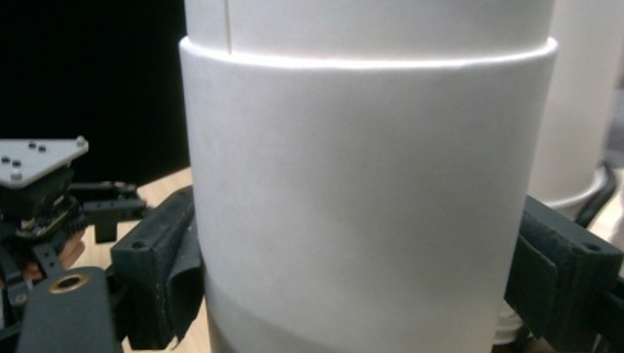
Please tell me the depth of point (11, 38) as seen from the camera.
58.5 centimeters.
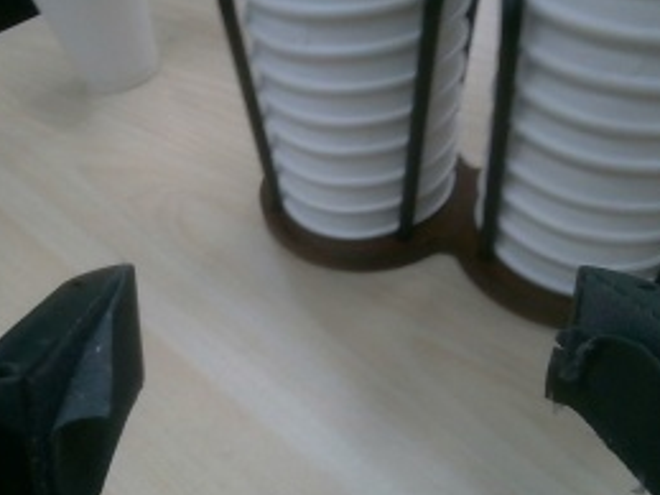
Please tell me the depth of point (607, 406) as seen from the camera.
8.6 centimeters.
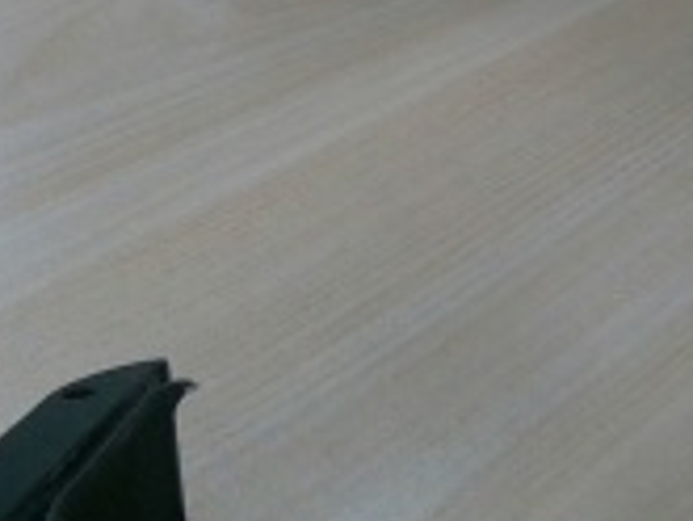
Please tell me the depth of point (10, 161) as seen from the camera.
19.3 centimeters.
